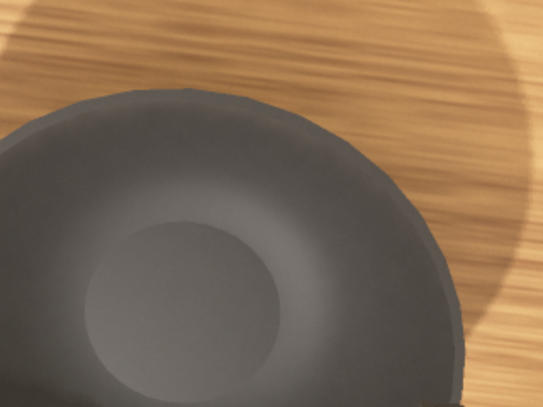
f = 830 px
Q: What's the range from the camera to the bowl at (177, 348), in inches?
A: Roughly 10.9 in
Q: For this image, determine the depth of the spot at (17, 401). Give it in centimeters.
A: Roughly 26.4 cm
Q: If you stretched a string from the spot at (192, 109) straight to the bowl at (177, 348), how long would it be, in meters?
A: Roughly 0.093 m
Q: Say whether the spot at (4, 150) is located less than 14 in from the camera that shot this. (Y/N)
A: Y
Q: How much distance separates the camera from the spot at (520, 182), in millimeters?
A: Roughly 275 mm
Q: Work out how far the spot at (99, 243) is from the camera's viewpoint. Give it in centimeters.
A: Roughly 26.6 cm
